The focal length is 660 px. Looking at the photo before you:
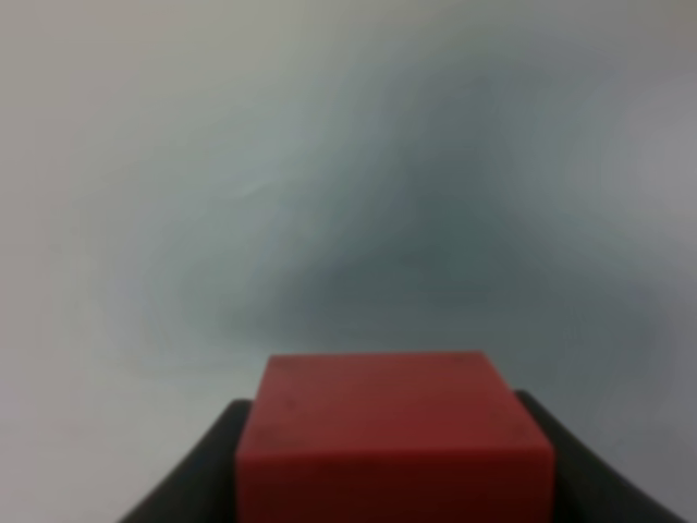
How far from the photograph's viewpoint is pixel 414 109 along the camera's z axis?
20.7 centimetres

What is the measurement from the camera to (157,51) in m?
0.21

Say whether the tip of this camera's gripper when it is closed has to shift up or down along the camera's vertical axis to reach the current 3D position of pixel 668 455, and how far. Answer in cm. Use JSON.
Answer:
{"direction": "down", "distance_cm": 3.0}

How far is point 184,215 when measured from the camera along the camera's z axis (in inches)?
8.44

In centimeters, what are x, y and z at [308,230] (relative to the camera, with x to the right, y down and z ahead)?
(-1.3, -1.0, 21.1)

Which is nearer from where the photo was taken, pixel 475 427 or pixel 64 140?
pixel 475 427

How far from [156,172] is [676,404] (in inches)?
7.06

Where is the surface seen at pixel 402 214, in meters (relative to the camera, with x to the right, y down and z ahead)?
(0.016, -0.015, 0.209)

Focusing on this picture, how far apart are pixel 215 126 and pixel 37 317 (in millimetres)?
85

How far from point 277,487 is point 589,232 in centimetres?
14.8

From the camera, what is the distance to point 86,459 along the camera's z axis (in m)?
0.22

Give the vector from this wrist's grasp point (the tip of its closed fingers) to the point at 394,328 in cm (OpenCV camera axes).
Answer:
(1.2, -0.9, 9.1)

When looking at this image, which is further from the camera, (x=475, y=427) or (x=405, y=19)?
(x=405, y=19)

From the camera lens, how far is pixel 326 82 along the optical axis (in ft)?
0.68

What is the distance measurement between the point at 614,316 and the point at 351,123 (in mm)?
102

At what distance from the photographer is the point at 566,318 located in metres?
0.21

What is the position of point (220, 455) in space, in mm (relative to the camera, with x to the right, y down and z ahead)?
(-22, 32, 111)

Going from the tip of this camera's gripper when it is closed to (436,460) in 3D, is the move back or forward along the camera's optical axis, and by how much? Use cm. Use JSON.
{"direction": "back", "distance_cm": 2.1}

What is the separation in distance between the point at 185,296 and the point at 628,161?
0.482 feet

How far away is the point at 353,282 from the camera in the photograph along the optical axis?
0.692 ft

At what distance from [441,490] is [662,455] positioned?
0.455 ft

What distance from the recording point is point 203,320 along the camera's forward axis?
21.5 centimetres

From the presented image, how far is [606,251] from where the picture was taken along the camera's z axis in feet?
0.69

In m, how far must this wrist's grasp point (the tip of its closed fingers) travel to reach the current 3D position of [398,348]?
0.09

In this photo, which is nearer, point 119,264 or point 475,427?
point 475,427
